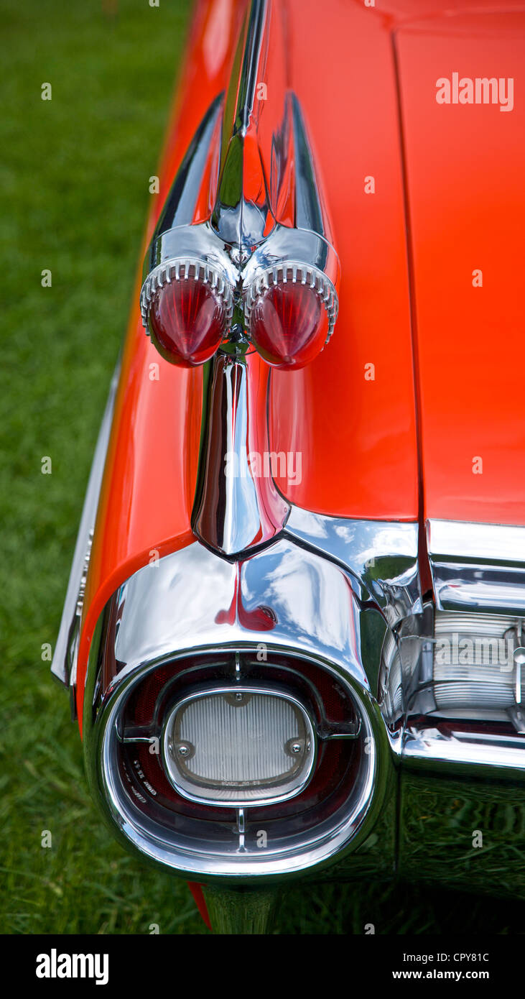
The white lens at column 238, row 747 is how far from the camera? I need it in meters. 1.27
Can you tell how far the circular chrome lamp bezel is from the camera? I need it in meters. 1.27
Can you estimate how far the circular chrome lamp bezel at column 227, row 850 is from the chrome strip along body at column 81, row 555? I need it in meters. 0.43
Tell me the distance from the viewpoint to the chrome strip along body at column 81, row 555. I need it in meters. 1.57
